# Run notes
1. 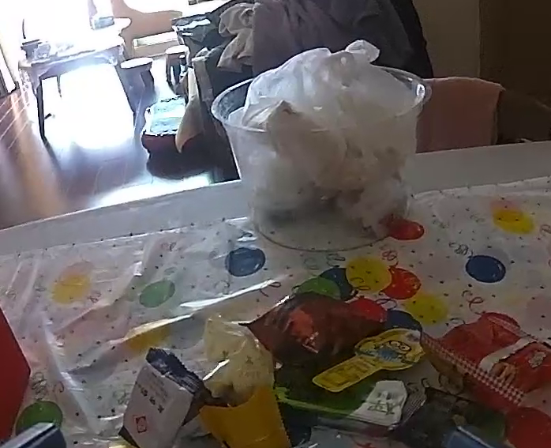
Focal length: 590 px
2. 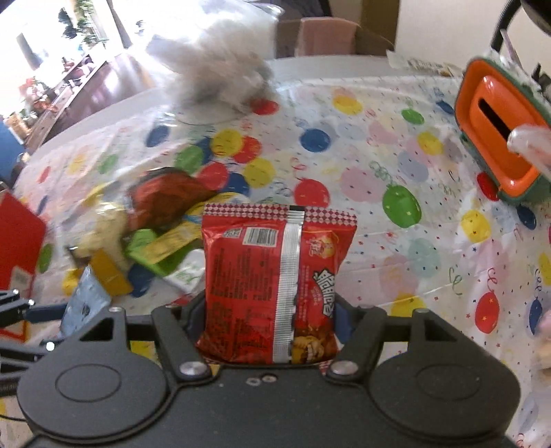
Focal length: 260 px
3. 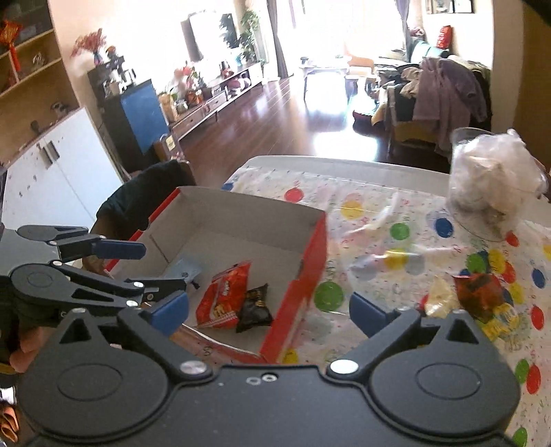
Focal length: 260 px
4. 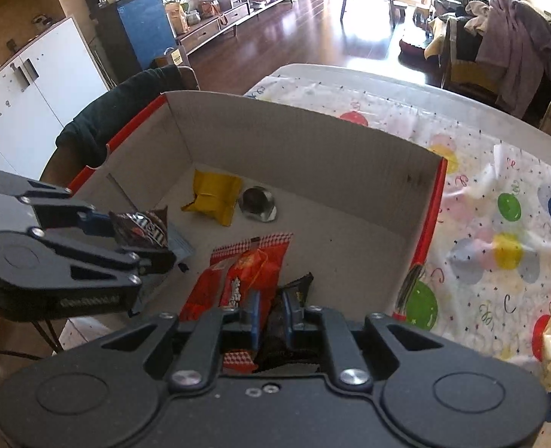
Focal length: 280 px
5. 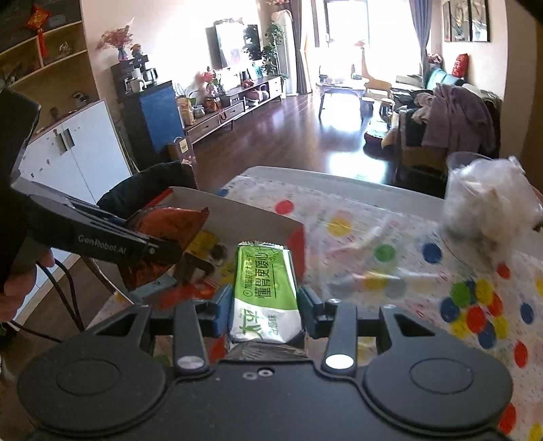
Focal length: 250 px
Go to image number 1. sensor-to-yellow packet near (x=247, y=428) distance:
385 mm
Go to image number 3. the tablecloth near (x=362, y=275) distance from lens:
383 mm
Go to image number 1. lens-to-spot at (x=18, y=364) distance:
475 mm
